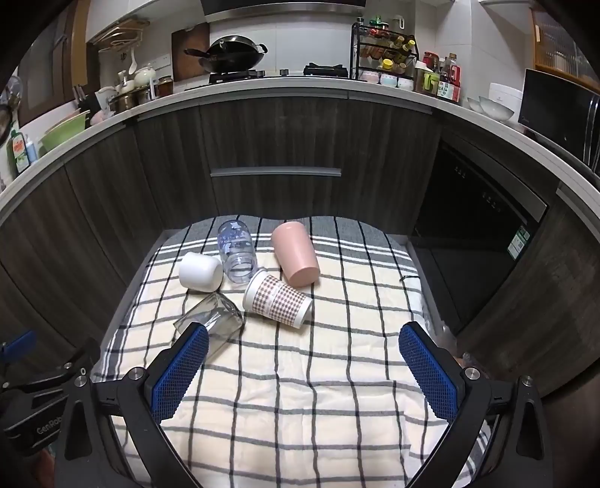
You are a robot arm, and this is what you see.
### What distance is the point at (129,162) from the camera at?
roughly 78.8cm

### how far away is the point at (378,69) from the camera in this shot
roughly 85.9cm

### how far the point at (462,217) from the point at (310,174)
roughly 64.3cm

